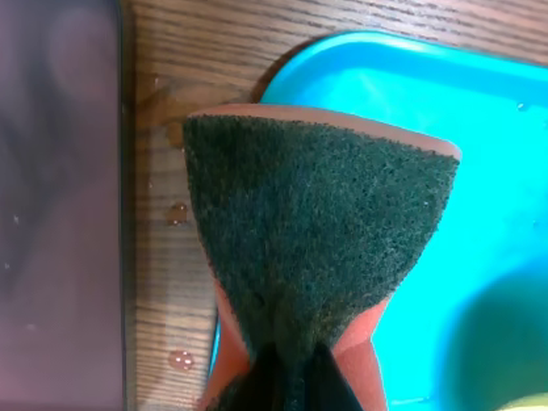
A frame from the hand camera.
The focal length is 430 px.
Locate the sponge with one point.
[312, 213]
what is distance of the wooden table at pixel [180, 216] to the camera
(Unit: inches)
8.7
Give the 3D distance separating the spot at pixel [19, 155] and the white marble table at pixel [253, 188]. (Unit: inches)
not found
